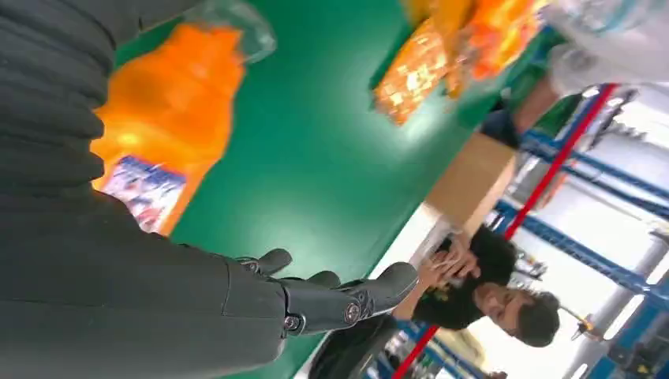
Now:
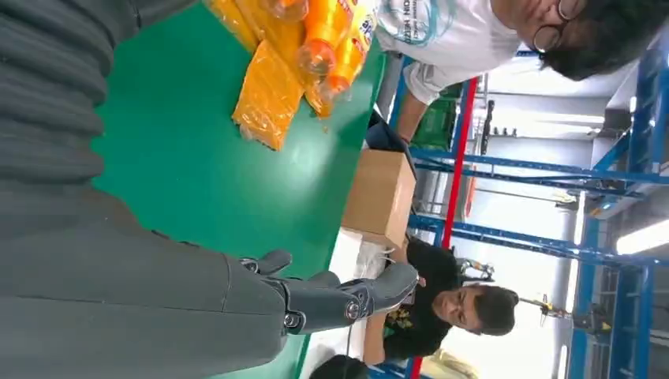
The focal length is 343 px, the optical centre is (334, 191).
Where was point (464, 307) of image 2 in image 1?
[506, 308]
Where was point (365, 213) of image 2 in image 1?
[452, 197]
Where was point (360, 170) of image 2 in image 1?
[463, 152]
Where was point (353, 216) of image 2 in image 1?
[438, 196]
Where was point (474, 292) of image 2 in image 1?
[523, 300]
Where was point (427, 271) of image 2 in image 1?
[485, 261]
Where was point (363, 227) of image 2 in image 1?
[444, 210]
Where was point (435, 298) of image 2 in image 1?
[481, 287]
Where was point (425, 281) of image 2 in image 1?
[480, 270]
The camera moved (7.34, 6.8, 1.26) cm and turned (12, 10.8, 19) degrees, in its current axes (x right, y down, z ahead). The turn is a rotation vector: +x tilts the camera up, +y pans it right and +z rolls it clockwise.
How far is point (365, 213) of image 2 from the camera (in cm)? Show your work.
In image 1: (452, 197)
Lens distortion: small
Corrected for the turn = (452, 197) rotated by (-12, -10.8, -19) degrees = (393, 239)
Disparity in x = 393 − 365 = 28 px
Pixels from centre = 393 − 334 = 59 px
Depth = (focal length × move right − pixels from centre × move ahead) ÷ disparity = (343 × 7.34 − 59 × 1.26) ÷ 28 = (2517.62 − 74.34) ÷ 28 = 2443.28 ÷ 28 = 87.3 cm
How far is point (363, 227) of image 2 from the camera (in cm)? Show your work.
In image 1: (444, 210)
Lens distortion: small
Corrected for the turn = (444, 210) rotated by (-12, -10.8, -19) degrees = (391, 254)
Disparity in x = 391 − 363 = 28 px
Pixels from centre = 391 − 334 = 57 px
Depth = (focal length × move right − pixels from centre × move ahead) ÷ disparity = (343 × 7.34 − 57 × 1.26) ÷ 28 = (2517.62 − 71.82) ÷ 28 = 2445.8 ÷ 28 = 87.4 cm
